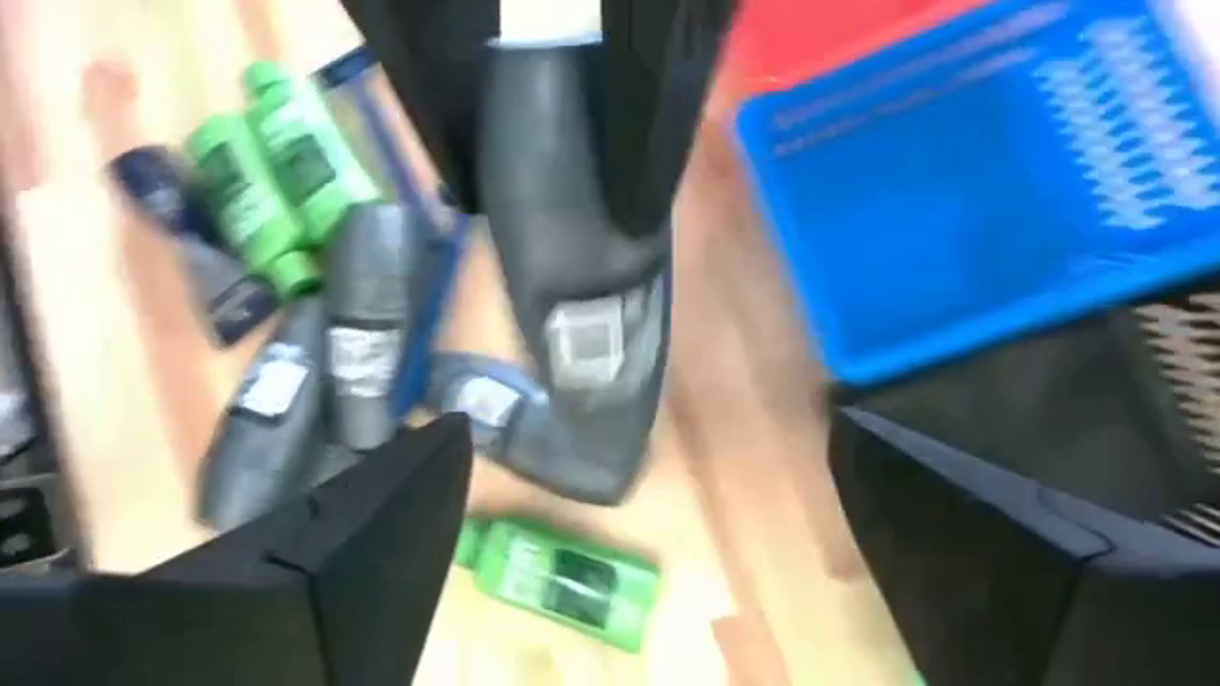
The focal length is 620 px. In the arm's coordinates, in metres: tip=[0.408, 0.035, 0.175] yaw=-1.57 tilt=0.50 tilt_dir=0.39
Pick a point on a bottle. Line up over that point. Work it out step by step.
Bottle: at (586, 584)
Where the gripper would land: (710, 422)
Offset right in the image ≈ -0.051 m
Offset up in the image ≈ -0.068 m
Image right, in the arm's axes = (cos(yaw), sin(yaw)) = (cos(-1.57), sin(-1.57)) = (0.001, -1.000)
Image up, in the arm's axes = (-sin(yaw), cos(yaw)) = (1.000, 0.001)
Move = offset right × image right + offset up × image up = -0.051 × (0.001, -1.000) + (-0.068) × (1.000, 0.001) = (-0.068, 0.051) m
Target = tip + move = (0.408, 0.035) + (-0.068, 0.051) = (0.340, 0.086) m
Distance to move = √((-0.068)² + 0.051²) = 0.085 m
Lined up to begin with (within 0.02 m)? 0.085 ≥ 0.02, so no
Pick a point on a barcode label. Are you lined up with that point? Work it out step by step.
Barcode label: at (485, 399)
Where the gripper would land: (710, 422)
Offset right in the image ≈ -0.095 m
Offset up in the image ≈ 0.009 m
Image right, in the arm's axes = (cos(yaw), sin(yaw)) = (cos(-1.57), sin(-1.57)) = (0.001, -1.000)
Image up, in the arm's axes = (-sin(yaw), cos(yaw)) = (1.000, 0.001)
Move = offset right × image right + offset up × image up = -0.095 × (0.001, -1.000) + 0.009 × (1.000, 0.001) = (0.009, 0.095) m
Target = tip + move = (0.408, 0.035) + (0.009, 0.095) = (0.417, 0.130) m
Distance to move = √(0.009² + 0.095²) = 0.095 m
Lined up (within 0.02 m)? 0.095 ≥ 0.02, so no
